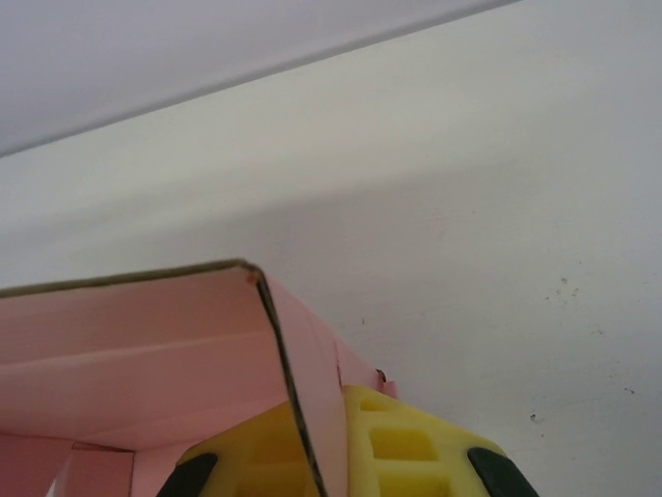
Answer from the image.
**Question:** Please report the distance between the lens and the surface at (67, 36). Report lengths in centimeters. Number only.
**Answer:** 36.6

**Question:** What's the camera's distance to the surface at (100, 228)? Report lengths in centimeters. Number only.
**Answer:** 33.4

**Question:** What depth would a depth sensor at the camera report for the surface at (507, 81)? Report lengths in centimeters. Number only.
**Answer:** 30.0

**Question:** I'm trying to tell which is farther from the camera, the surface at (560, 34) or the surface at (171, 152).
**Answer:** surface at (171, 152)

**Question:** Give an estimate of the distance between the surface at (507, 81) and the surface at (67, 36). Report lengths in centimeters. Number only.
**Answer:** 38.3

**Question:** between the surface at (62, 252) and the surface at (248, 246) which is further from camera
**Answer:** surface at (62, 252)

